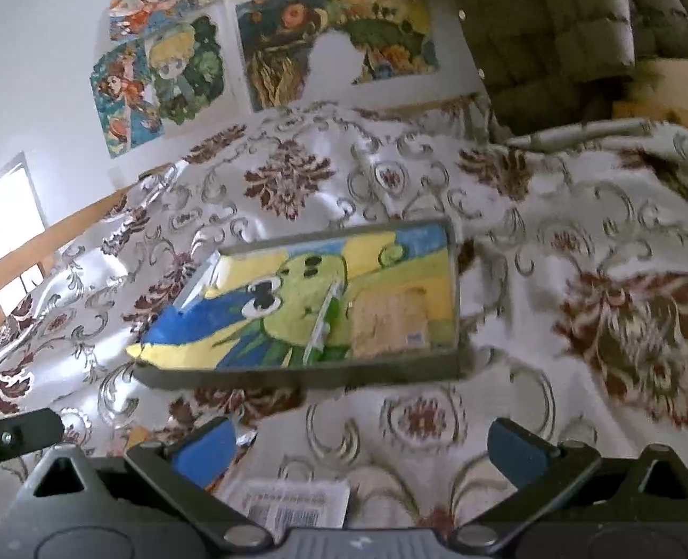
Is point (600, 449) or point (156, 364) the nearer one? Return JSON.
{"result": "point (600, 449)"}
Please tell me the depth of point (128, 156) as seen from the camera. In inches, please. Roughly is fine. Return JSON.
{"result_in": 46}
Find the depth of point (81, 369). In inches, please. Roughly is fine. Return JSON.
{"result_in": 17}
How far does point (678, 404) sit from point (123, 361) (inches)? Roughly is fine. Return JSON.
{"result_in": 23}
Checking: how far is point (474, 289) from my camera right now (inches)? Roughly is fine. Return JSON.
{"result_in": 16}
